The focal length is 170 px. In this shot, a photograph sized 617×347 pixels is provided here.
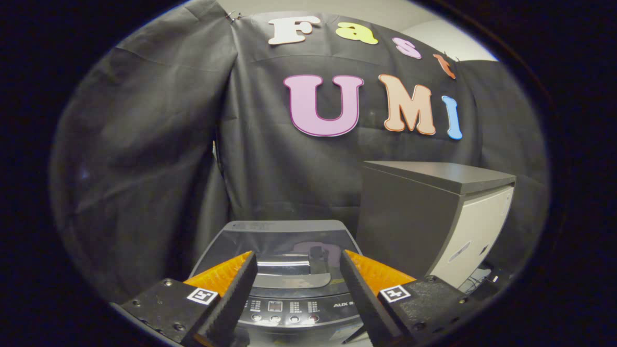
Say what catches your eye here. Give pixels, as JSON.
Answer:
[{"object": "grey cabinet", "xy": [423, 215]}, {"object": "glossy lid", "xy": [278, 241]}]

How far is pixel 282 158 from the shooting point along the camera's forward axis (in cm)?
50.5

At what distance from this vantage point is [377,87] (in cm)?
47.6

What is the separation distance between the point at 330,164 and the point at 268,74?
40.0 cm

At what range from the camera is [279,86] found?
47.8 cm

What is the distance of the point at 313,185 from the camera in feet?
1.70

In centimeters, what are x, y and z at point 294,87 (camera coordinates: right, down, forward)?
(-4.1, -31.4, 47.9)

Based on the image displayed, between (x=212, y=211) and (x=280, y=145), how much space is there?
0.31 meters

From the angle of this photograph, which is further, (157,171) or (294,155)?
(294,155)

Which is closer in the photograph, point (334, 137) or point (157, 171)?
point (157, 171)

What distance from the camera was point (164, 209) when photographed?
27.7 centimetres

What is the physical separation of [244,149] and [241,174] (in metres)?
0.09

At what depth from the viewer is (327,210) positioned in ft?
1.76

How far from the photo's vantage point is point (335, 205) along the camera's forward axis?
532 millimetres

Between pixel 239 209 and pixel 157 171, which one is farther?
pixel 239 209

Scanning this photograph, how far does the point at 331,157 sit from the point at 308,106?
19.5 centimetres

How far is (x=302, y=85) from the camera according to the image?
477mm

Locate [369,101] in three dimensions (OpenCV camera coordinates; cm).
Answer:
(19.7, -27.2, 48.6)
